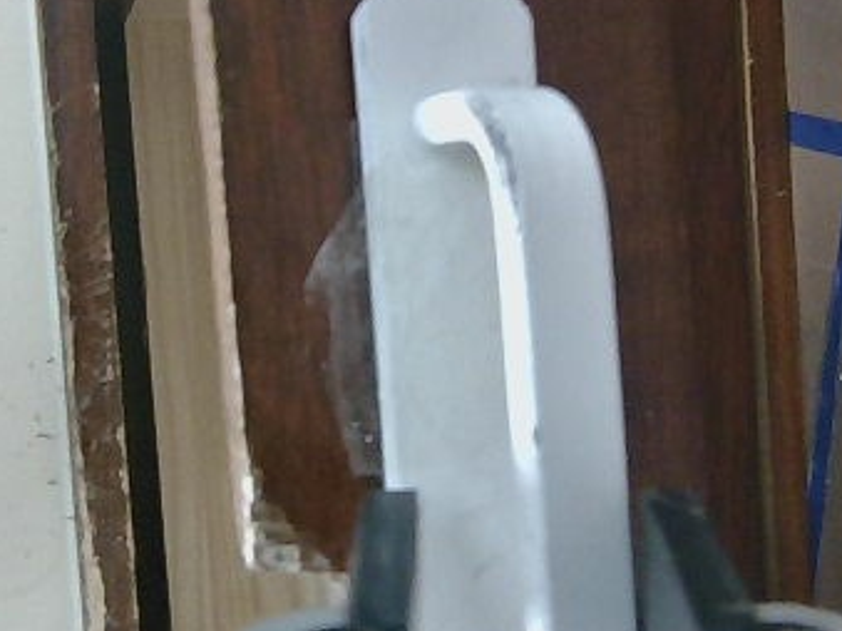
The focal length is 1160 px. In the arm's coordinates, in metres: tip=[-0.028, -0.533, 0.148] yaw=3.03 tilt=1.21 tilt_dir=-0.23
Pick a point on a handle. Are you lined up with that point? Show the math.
Handle: pixel (488, 488)
Spot straight below the gripper: (532, 538)
Error right in the image ~ -0.010 m
Error up in the image ~ 0.004 m
Image right, in the arm's axes = (cos(yaw), sin(yaw)) = (cos(3.03), sin(3.03)) = (-0.994, 0.111)
Image up, in the arm's axes = (-sin(yaw), cos(yaw)) = (-0.111, -0.994)
Move = error right * image right + error up * image up = -0.010 * (-0.994, 0.111) + 0.004 * (-0.111, -0.994) = (0.009, -0.005) m
New position = tip + move = (-0.028, -0.533) + (0.009, -0.005) = (-0.019, -0.538) m
Length of the move = sqrt(0.009**2 + (-0.005)**2) = 0.010 m
Lined up (within 0.02 m)? 0.010 < 0.02, so yes
